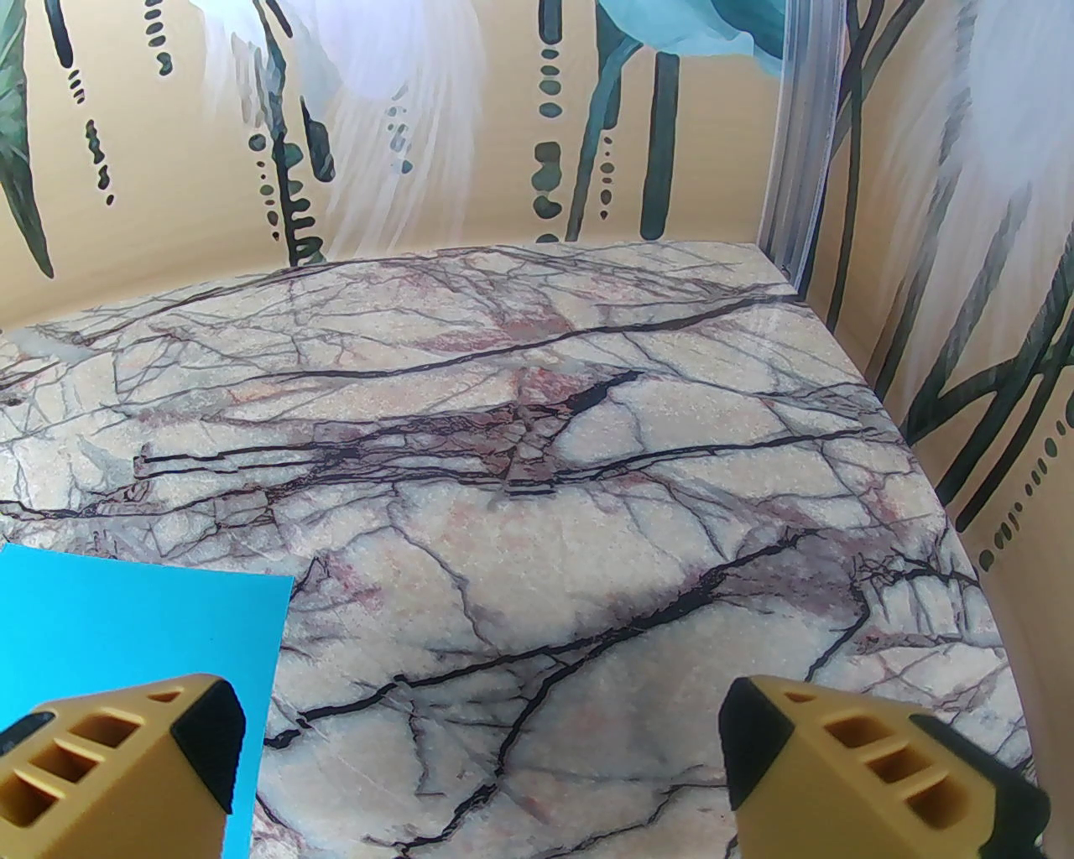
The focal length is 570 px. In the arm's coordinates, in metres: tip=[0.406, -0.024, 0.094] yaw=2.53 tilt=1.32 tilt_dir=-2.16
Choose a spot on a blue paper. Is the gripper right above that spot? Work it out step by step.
Blue paper: at (87, 624)
Going straight down, the gripper lands at: (514, 801)
Error right in the picture ≈ -0.188 m
Error up in the picture ≈ 0.052 m
Picture right, in the arm's axes = (cos(yaw), sin(yaw)) = (cos(2.53), sin(2.53)) = (-0.819, 0.574)
Picture up, in the arm's axes = (-sin(yaw), cos(yaw)) = (-0.574, -0.819)
Move = error right × picture right + error up × picture up = -0.188 × (-0.819, 0.574) + 0.052 × (-0.574, -0.819) = (0.124, -0.150) m
Target = tip + move = (0.406, -0.024) + (0.124, -0.150) = (0.530, -0.174) m
Distance to move = √(0.124² + (-0.150)²) = 0.195 m
Lined up (within 0.02 m)? 0.195 ≥ 0.02, so no
